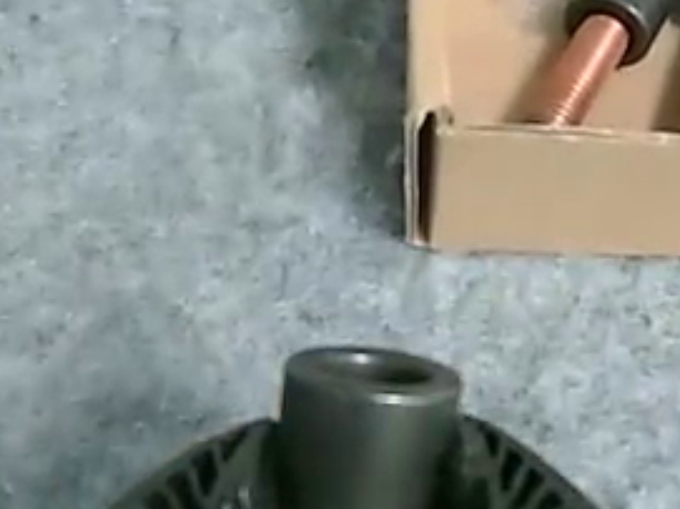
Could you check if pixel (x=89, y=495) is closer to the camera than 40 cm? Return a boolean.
true
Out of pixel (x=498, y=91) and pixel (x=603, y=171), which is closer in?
pixel (x=603, y=171)
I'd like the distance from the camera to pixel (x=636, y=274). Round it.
about 20 cm
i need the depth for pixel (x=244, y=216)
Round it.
about 21 cm
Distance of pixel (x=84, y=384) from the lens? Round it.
about 19 cm
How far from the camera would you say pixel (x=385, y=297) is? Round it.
about 20 cm
